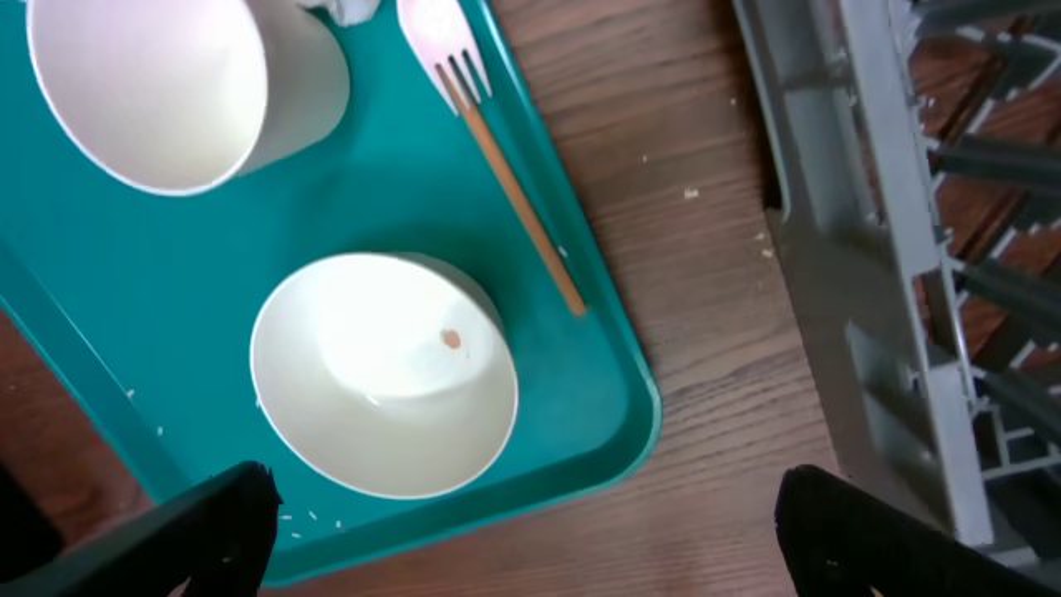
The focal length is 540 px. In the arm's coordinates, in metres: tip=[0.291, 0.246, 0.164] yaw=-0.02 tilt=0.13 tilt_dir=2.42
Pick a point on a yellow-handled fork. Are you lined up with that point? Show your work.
Yellow-handled fork: pixel (499, 158)
Going straight down, the gripper lands at: (563, 253)
Offset right in the image ≈ -0.030 m
Offset up in the image ≈ 0.042 m
Image right, in the arm's axes = (cos(yaw), sin(yaw)) = (cos(-0.02), sin(-0.02)) = (1.000, -0.020)
Image up, in the arm's axes = (-sin(yaw), cos(yaw)) = (0.020, 1.000)
Move = offset right × image right + offset up × image up = -0.030 × (1.000, -0.020) + 0.042 × (0.020, 1.000) = (-0.029, 0.043) m
New position = tip + move = (0.291, 0.246) + (-0.029, 0.043) = (0.262, 0.289) m
Length of the move = √((-0.029)² + 0.043²) = 0.052 m
Lined up (within 0.02 m)? 0.052 ≥ 0.02, so no
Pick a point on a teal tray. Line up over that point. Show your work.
Teal tray: pixel (100, 334)
Going straight down, the gripper lands at: (563, 253)
Offset right in the image ≈ -0.258 m
Offset up in the image ≈ -0.058 m
Image right, in the arm's axes = (cos(yaw), sin(yaw)) = (cos(-0.02), sin(-0.02)) = (1.000, -0.020)
Image up, in the arm's axes = (-sin(yaw), cos(yaw)) = (0.020, 1.000)
Move = offset right × image right + offset up × image up = -0.258 × (1.000, -0.020) + (-0.058) × (0.020, 1.000) = (-0.259, -0.053) m
New position = tip + move = (0.291, 0.246) + (-0.259, -0.053) = (0.032, 0.193) m
Length of the move = √((-0.259)² + (-0.053)²) = 0.264 m
Lined up already (within 0.02 m)? 0.264 ≥ 0.02, so no
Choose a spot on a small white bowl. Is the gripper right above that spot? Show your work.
Small white bowl: pixel (383, 373)
Going straight down, the gripper lands at: (563, 253)
Offset right in the image ≈ -0.092 m
Offset up in the image ≈ -0.069 m
Image right, in the arm's axes = (cos(yaw), sin(yaw)) = (cos(-0.02), sin(-0.02)) = (1.000, -0.020)
Image up, in the arm's axes = (-sin(yaw), cos(yaw)) = (0.020, 1.000)
Move = offset right × image right + offset up × image up = -0.092 × (1.000, -0.020) + (-0.069) × (0.020, 1.000) = (-0.093, -0.067) m
New position = tip + move = (0.291, 0.246) + (-0.093, -0.067) = (0.198, 0.179) m
Length of the move = √((-0.093)² + (-0.067)²) = 0.115 m
Lined up (within 0.02 m)? 0.115 ≥ 0.02, so no
